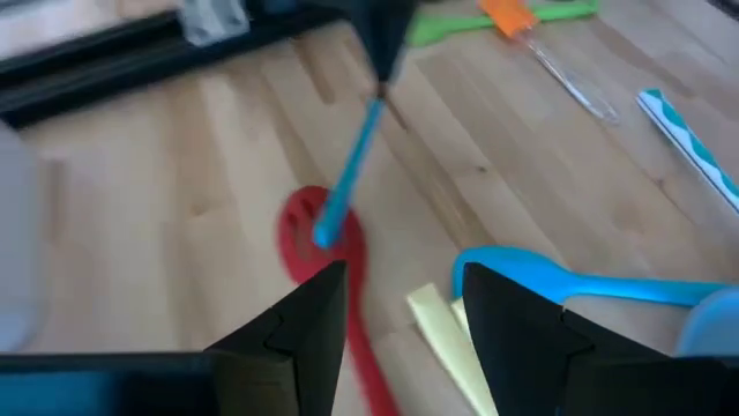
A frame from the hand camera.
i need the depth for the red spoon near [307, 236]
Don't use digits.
Two hundred thirty-four millimetres.
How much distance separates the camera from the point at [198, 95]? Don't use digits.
Three hundred seventeen millimetres.
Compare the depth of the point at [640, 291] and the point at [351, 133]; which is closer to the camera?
The point at [640, 291].
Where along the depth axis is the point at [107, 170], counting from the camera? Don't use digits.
Two hundred eighty-three millimetres.
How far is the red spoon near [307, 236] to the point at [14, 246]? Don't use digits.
One hundred eighty-three millimetres.
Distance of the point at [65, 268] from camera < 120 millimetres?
No.
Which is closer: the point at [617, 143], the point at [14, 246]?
The point at [14, 246].
